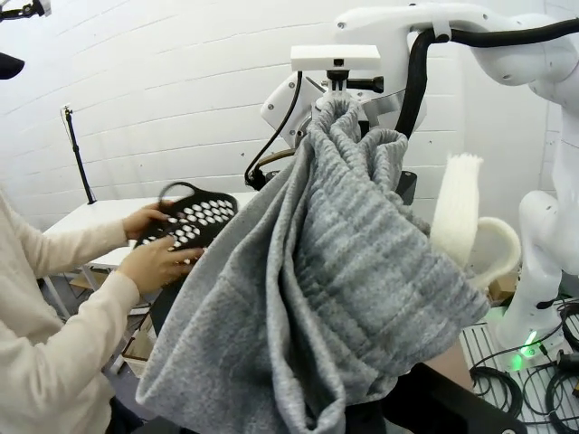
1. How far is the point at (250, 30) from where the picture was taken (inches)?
About 58.3 in from the camera.
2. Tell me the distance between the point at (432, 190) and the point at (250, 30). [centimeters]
~130.7 cm
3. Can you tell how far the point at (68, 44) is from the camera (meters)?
It's roughly 1.553 m from the lens.
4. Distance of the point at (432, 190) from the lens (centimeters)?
Depth: 169.7 cm.
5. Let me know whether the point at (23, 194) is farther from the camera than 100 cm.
yes
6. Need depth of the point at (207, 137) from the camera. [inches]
68.5 in, roughly.
